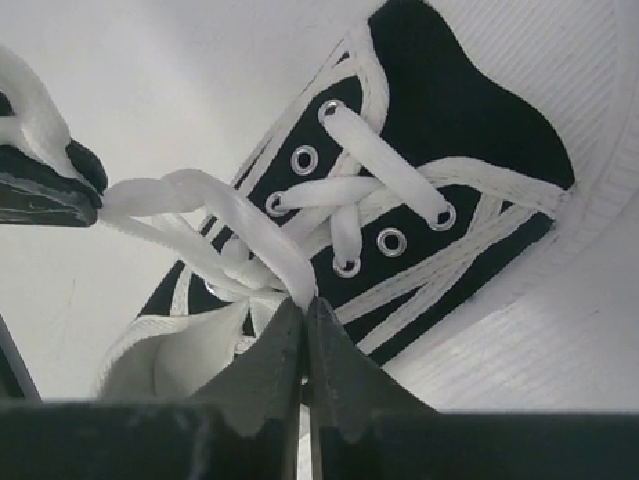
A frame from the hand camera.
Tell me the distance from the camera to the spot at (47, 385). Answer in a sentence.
It's roughly 36.2 centimetres from the lens.
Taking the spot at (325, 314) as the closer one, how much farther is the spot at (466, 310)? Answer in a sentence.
It's 3.2 centimetres farther away.
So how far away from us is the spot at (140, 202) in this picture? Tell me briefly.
Maybe 12.4 centimetres.
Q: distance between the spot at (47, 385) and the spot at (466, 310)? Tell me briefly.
~31.6 centimetres
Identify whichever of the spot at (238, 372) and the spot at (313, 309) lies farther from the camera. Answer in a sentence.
The farther one is the spot at (313, 309).
